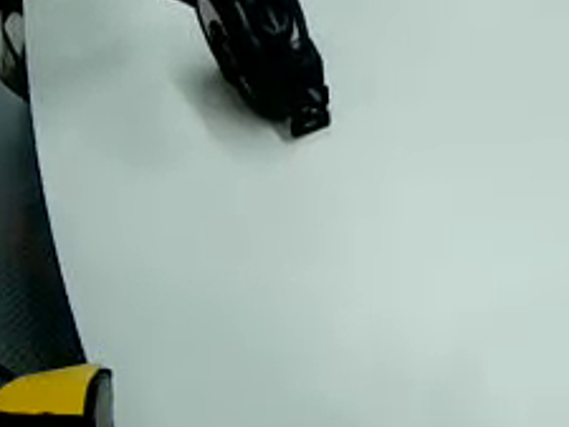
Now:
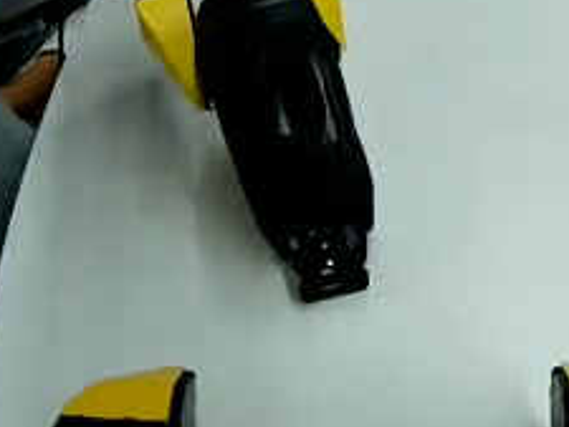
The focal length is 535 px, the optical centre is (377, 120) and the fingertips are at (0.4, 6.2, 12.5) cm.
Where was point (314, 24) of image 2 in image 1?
out of view
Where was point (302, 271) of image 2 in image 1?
[290, 123]
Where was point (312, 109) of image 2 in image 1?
[286, 15]
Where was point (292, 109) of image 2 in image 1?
[277, 15]
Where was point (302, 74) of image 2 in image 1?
out of view
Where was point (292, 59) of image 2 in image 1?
out of view
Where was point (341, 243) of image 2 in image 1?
[311, 101]
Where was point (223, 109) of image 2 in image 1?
[225, 31]
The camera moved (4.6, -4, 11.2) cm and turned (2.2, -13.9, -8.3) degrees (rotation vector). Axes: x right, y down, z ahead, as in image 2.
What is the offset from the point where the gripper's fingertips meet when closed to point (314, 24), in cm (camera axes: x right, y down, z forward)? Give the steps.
Same point in image 1: out of view, so can't triangulate
Estimated depth ≈ 17.5 cm
Right of the camera = (x - centre x) · depth / focal length = (314 - 377) · 17.5 / 535 = -2.1 cm
Down from the camera = (y - centre y) · depth / focal length = (24 - 120) · 17.5 / 535 = -3.1 cm
Offset = (right, down, depth) - fingertips = (-2.1, -3.1, 17.5) - (0.4, 6.2, 12.5) = (-2.5, -9.3, 5.0) cm
Would the fingertips close on that exact spot? no
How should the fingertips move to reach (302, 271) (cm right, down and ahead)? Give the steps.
Same point in image 1: (290, 123)
Lens distortion: small
With the camera's turn undone = (290, 123) rotated by (-2.2, 13.9, 8.3) degrees = (419, 140)
Shift in y = 140 - 271 = -131 px
Pixels from centre = 140 - 120 = 20 px
Depth = (focal length · move down - pixels from centre · move ahead) / shift = (535 · (-4) - 20 · 11.2) / (-131) = (-2140 - 224) / (-131) = -2364 / (-131) = 18.0 cm
Right of the camera ≈ -2.6 cm
Down from the camera ≈ 5.3 cm
Offset = (right, down, depth) - fingertips = (-2.6, 5.3, 18.0) - (0.4, 6.2, 12.5) = (-3.0, -0.9, 5.5) cm
Would the fingertips close on that exact spot? no
